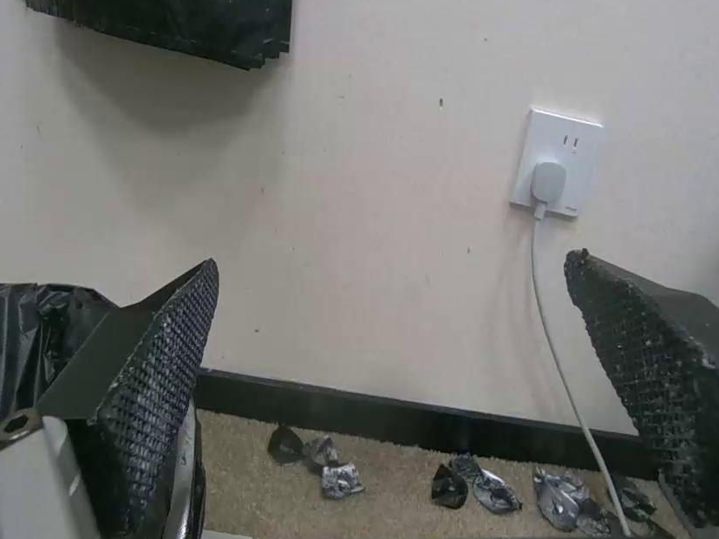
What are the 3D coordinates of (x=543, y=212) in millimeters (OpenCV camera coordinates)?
(227, -52, 515)

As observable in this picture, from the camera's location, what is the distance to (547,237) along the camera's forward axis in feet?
1.75

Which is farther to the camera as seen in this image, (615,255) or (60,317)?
(615,255)

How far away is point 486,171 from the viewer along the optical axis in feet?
1.69

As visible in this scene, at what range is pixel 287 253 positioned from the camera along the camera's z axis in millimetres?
556

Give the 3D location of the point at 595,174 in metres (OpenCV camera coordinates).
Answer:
(0.286, -0.086, 0.505)

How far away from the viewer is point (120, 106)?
0.50 meters

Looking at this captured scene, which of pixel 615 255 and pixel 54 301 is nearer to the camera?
pixel 54 301

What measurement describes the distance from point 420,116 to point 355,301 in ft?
0.67

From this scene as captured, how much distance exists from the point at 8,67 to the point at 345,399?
1.741ft

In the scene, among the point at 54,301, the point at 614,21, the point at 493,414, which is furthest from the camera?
the point at 493,414

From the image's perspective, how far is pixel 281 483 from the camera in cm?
56.3

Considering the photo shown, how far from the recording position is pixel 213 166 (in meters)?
0.52

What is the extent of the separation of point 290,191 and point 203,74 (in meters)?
0.14

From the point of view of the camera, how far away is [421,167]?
51.5 centimetres

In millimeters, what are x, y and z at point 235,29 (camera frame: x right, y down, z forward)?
(-128, -186, 428)

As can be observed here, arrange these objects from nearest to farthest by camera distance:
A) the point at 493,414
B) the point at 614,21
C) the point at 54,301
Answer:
1. the point at 54,301
2. the point at 614,21
3. the point at 493,414

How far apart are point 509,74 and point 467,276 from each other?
7.72 inches

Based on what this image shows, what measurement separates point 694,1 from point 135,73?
0.63 metres

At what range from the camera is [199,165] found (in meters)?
0.52

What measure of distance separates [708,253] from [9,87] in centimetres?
89.4

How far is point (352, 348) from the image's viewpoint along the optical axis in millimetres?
599

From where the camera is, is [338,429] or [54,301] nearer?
[54,301]
